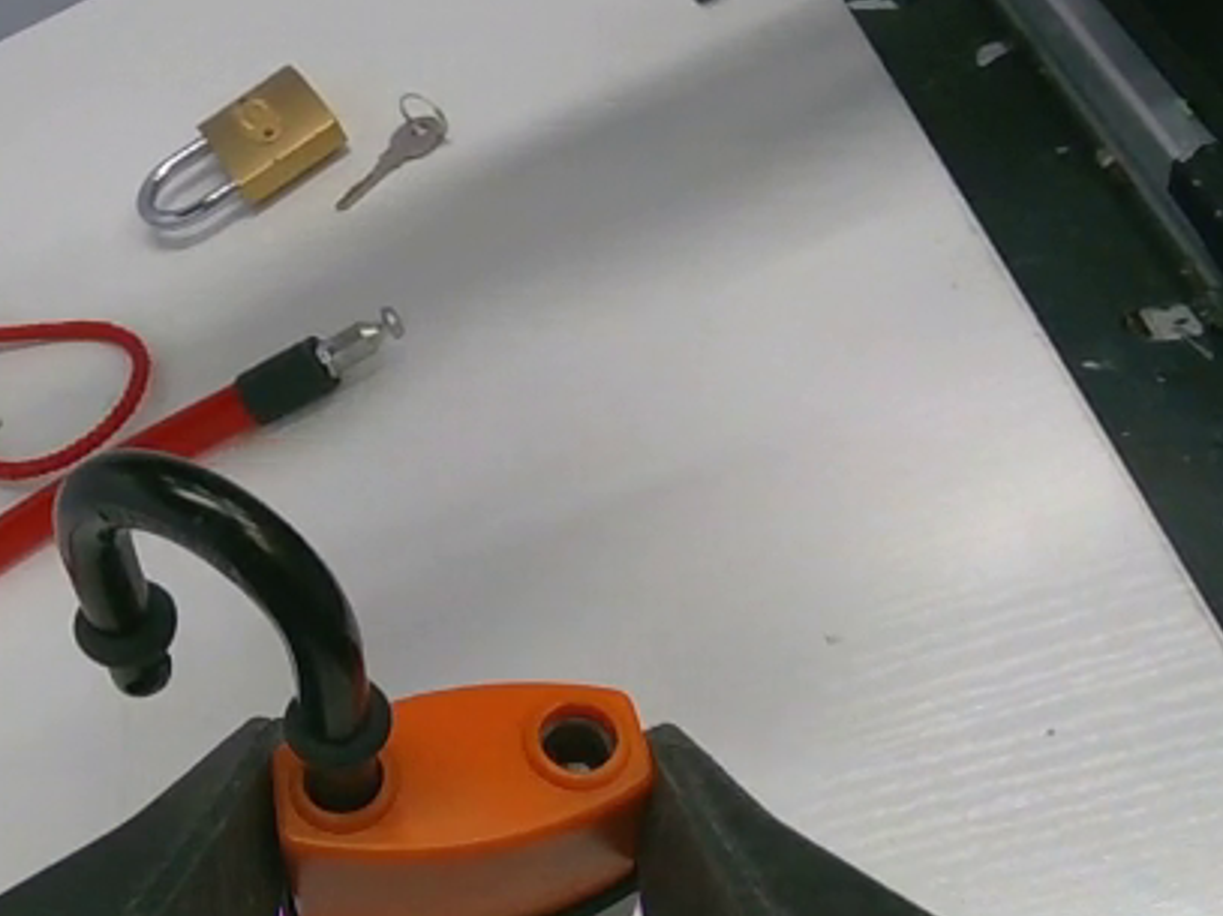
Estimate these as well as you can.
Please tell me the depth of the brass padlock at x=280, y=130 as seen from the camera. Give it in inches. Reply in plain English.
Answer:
In this image, the depth of the brass padlock at x=280, y=130 is roughly 15.1 in.
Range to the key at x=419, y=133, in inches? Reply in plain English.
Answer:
The estimated depth of the key at x=419, y=133 from the camera is 14.9 in.
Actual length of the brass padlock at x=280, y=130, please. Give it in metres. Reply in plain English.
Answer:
In the real world, the longest dimension of the brass padlock at x=280, y=130 is about 0.072 m.
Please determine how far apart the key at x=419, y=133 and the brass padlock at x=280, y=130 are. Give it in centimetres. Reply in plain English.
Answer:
Straight-line distance, the key at x=419, y=133 to the brass padlock at x=280, y=130: 4.6 cm.
